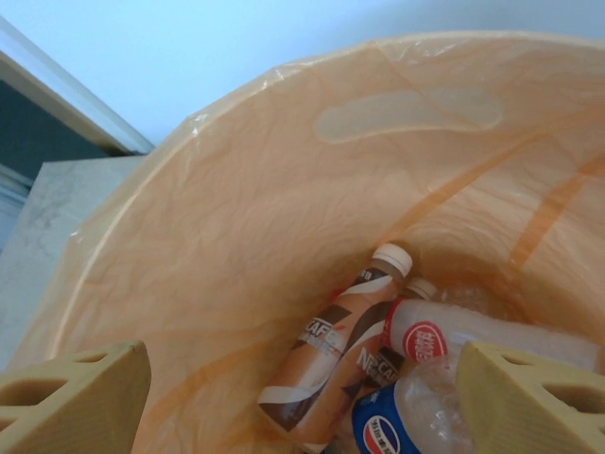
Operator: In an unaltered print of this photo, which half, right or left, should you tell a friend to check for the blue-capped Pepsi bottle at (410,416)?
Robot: right
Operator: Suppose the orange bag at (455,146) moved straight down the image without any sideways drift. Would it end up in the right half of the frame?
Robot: yes
